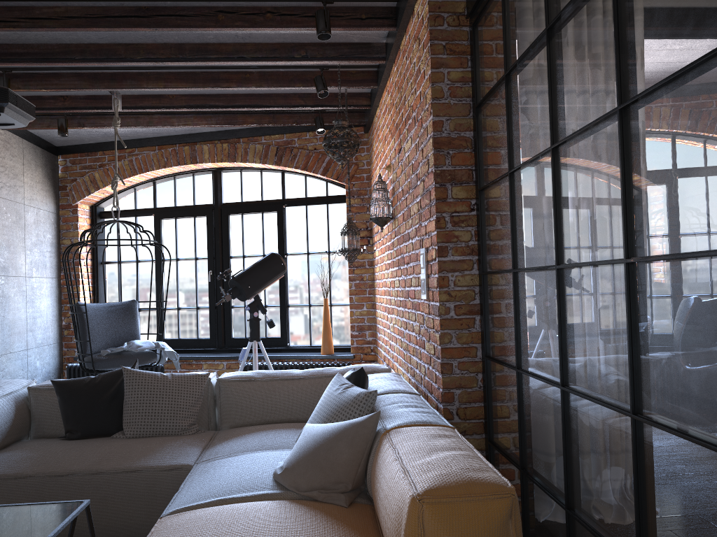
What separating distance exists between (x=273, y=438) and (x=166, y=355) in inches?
90.5

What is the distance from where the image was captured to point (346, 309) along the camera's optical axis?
44.2 meters

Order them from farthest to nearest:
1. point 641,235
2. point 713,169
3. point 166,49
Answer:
point 166,49 > point 641,235 > point 713,169

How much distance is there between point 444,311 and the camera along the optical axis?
111 inches

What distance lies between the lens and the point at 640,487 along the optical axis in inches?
58.7

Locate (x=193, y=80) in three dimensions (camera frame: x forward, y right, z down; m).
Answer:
(4.43, -1.18, -1.37)

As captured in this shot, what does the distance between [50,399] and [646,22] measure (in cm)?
340

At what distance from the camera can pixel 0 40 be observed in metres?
3.80

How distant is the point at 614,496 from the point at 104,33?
12.0 feet

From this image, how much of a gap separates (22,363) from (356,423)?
4.48 m

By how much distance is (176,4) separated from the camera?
3.40m

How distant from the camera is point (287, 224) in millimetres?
44300

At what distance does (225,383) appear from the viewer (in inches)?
141

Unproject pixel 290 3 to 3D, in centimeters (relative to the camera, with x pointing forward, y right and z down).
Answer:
(343, -37, -149)

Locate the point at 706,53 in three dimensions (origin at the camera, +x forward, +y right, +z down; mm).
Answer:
(1177, 660, -416)

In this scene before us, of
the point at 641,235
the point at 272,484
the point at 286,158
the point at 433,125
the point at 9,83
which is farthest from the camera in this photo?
the point at 286,158

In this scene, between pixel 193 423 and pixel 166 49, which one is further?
pixel 166 49

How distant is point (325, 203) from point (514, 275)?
157 inches

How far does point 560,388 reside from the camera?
76.0 inches

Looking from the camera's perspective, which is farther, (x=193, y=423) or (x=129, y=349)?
(x=129, y=349)

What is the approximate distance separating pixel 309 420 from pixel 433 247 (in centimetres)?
98

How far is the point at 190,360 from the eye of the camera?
6172 millimetres

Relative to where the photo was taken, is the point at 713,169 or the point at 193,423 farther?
the point at 193,423
